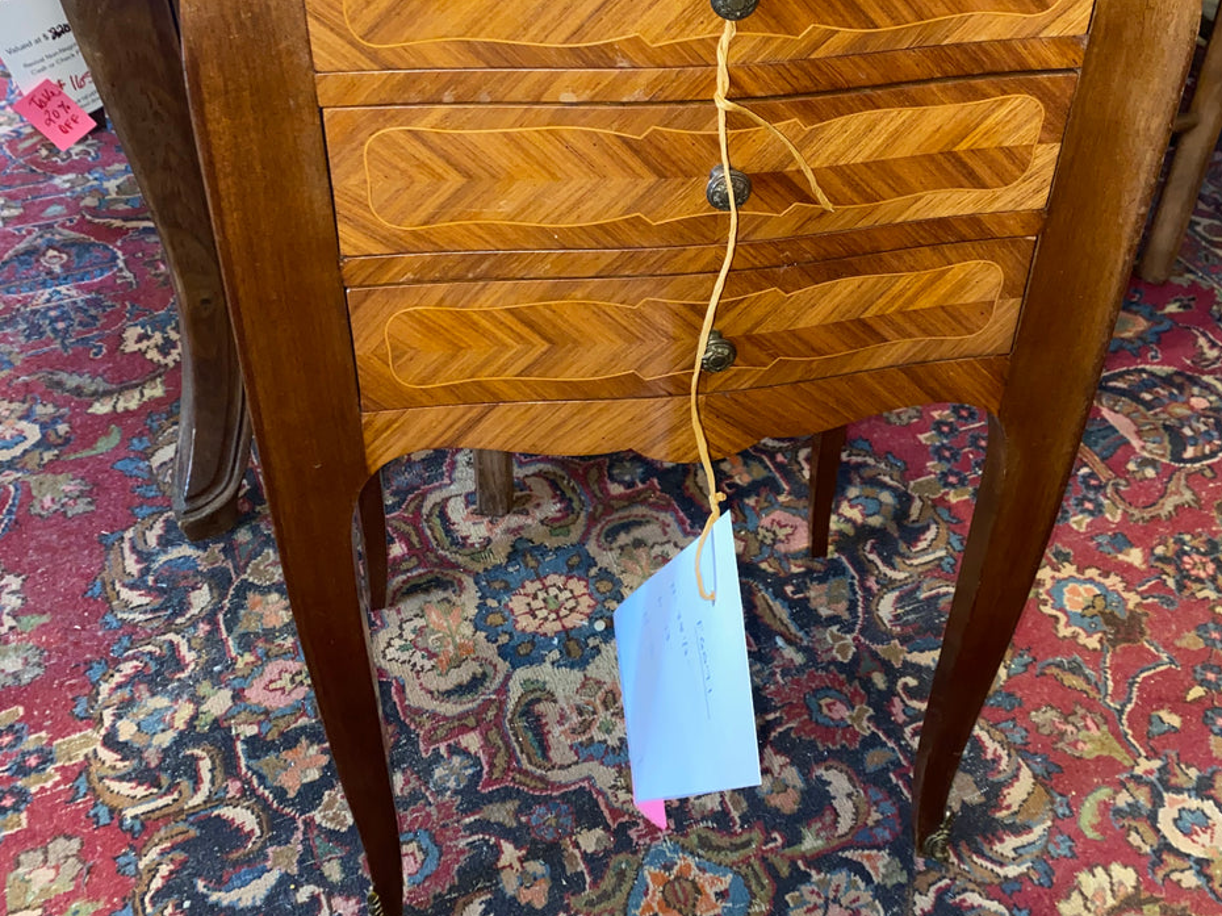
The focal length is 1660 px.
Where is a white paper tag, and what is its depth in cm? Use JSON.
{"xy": [689, 678], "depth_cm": 83.7}
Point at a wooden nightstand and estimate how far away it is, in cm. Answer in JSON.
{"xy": [585, 50], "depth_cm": 66.5}
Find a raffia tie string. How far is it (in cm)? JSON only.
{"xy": [723, 276], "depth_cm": 73.1}
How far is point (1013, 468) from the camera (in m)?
0.839
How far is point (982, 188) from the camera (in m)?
0.739
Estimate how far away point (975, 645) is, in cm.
92.4
